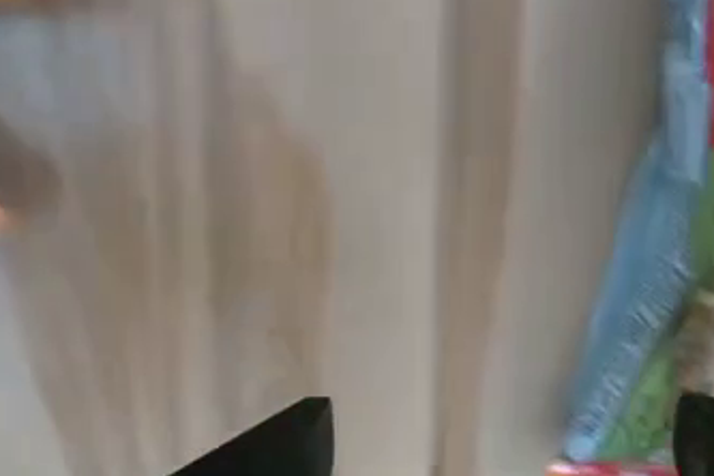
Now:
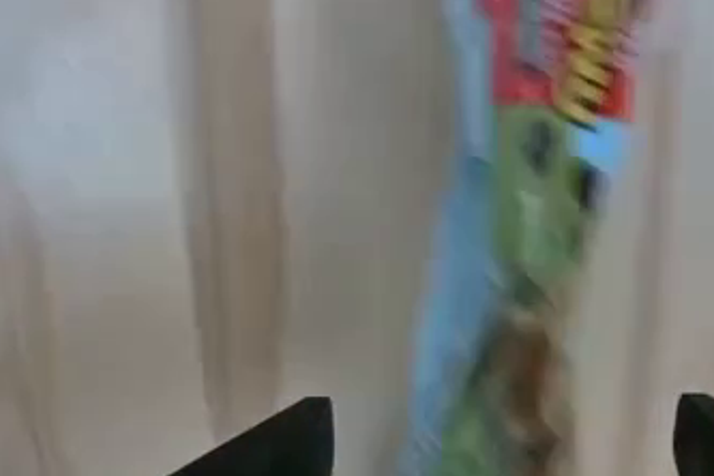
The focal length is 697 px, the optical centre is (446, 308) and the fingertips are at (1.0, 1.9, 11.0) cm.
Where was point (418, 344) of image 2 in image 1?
[597, 306]
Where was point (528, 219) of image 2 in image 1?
out of view
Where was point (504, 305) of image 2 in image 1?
[692, 289]
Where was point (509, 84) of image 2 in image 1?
out of view
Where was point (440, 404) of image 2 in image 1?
[625, 357]
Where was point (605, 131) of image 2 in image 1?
out of view
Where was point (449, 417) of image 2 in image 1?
[639, 367]
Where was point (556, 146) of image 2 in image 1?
out of view
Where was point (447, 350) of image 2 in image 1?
[625, 314]
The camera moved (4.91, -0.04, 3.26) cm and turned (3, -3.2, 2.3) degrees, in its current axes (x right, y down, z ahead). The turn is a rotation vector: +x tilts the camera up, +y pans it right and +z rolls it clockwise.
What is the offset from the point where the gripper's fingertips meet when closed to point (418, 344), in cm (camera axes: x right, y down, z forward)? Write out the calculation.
Same point in image 1: (597, 306)
Lens distortion: small
Without the rotation = (597, 306) rotated by (-3, 3.2, -2.3) degrees = (639, 336)
Disparity in x = 639 - 418 = 221 px
Pixels from centre = 639 - 446 = 193 px
Depth = (focal length · move right - pixels from centre · move ahead) / disparity = (697 · 4.91 - 193 · 3.26) / 221 = (3422.27 - 629.18) / 221 = 2793.09 / 221 = 12.6 cm
Right of the camera = (x - centre x) · depth / focal length = (418 - 446) · 12.6 / 697 = -0.5 cm
Down from the camera = (y - centre y) · depth / focal length = (344 - 308) · 12.6 / 697 = 0.7 cm
Offset = (right, down, depth) - fingertips = (-0.5, 0.7, 12.6) - (1.0, 1.9, 11.0) = (-1.5, -1.2, 1.6) cm
Would closing now pinch that exact spot? no
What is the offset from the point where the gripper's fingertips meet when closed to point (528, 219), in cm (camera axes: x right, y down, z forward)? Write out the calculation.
Same point in image 1: out of view, so can't triangulate
Depth ≈ 10.5 cm
Right of the camera = (x - centre x) · depth / focal length = (528 - 446) · 10.5 / 697 = 1.2 cm
Down from the camera = (y - centre y) · depth / focal length = (219 - 308) · 10.5 / 697 = -1.3 cm
Offset = (right, down, depth) - fingertips = (1.2, -1.3, 10.5) - (1.0, 1.9, 11.0) = (0.2, -3.2, -0.5) cm
Would closing now pinch that exact spot? no
